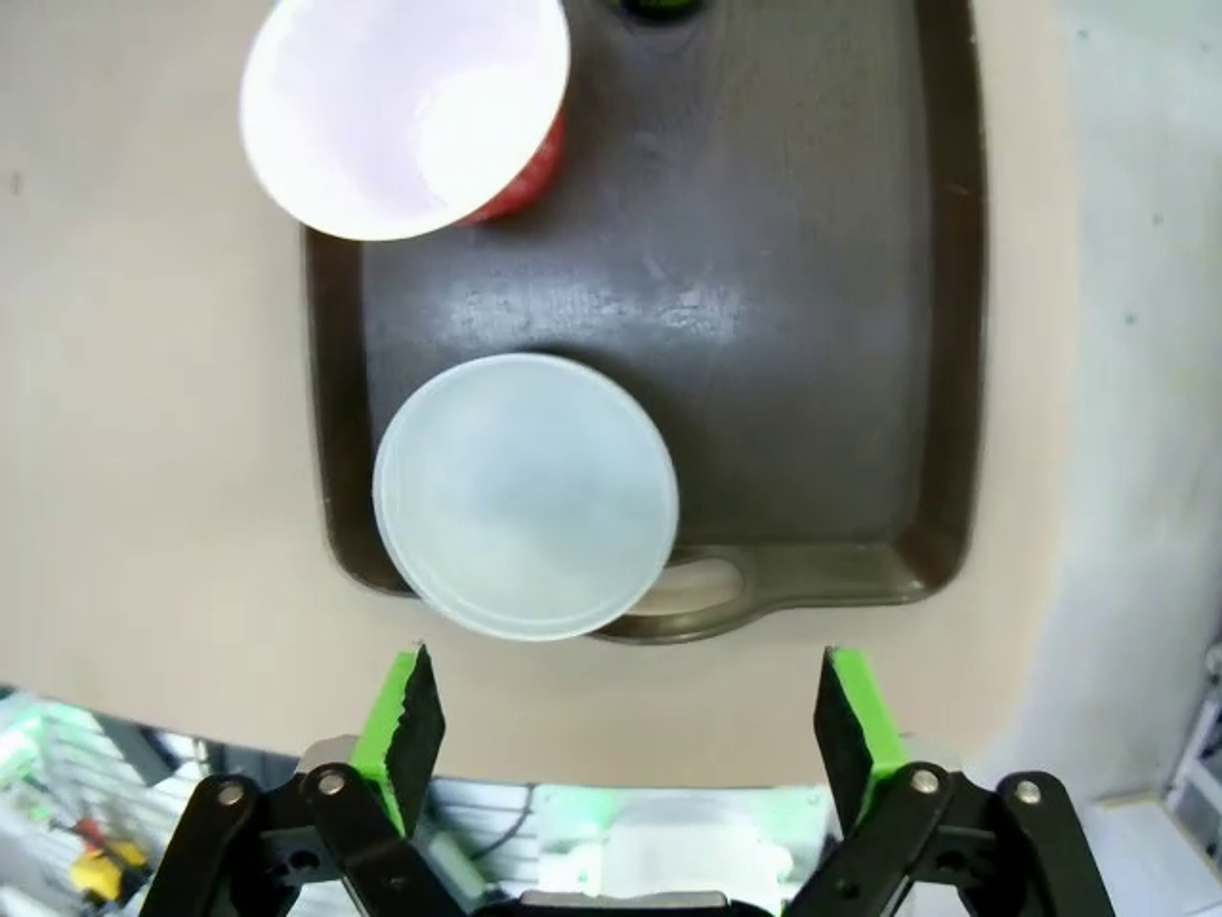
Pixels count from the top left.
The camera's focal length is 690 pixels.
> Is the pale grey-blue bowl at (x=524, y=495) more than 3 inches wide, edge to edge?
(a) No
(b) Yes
b
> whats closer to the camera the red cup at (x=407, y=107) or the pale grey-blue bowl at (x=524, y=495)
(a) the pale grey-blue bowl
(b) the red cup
b
